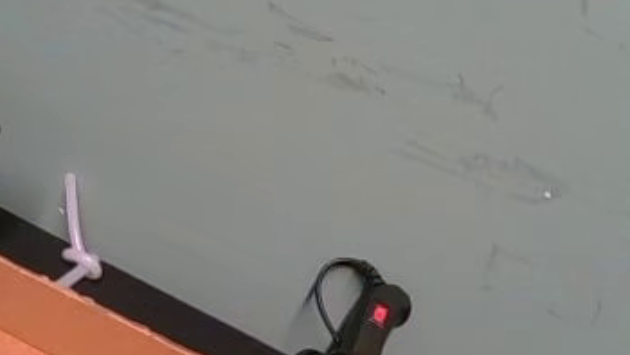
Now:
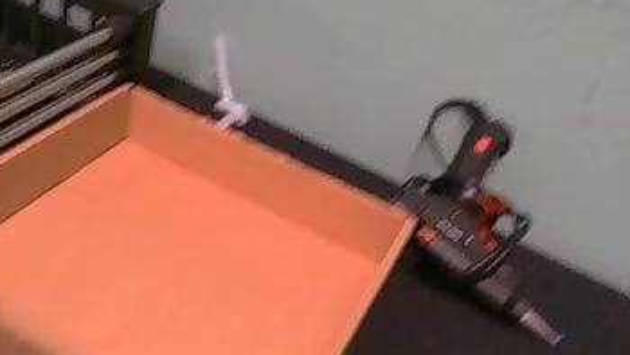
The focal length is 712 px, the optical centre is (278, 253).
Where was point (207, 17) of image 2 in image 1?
[56, 152]
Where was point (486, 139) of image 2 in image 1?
[384, 309]
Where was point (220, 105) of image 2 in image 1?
[69, 254]
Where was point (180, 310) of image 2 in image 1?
out of view
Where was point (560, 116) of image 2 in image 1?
[461, 282]
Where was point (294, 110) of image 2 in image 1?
[156, 264]
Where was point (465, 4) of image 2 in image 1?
[357, 156]
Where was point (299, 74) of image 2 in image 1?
[164, 223]
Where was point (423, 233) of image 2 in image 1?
out of view
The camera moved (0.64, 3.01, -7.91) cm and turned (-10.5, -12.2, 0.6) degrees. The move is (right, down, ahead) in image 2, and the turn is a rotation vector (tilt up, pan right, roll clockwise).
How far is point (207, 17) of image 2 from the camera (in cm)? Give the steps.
Same point in image 1: (56, 152)
Lens distortion: small
Without the rotation = (56, 152) rotated by (10.5, 12.2, -0.6) degrees = (207, 22)
Parallax in y = 22 - 17 = 5 px, too small to triangulate
Depth by eye ≈ 51.8 cm
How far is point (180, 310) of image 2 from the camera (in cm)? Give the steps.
Same point in image 1: out of view, so can't triangulate
Depth by eye ≈ 36.1 cm
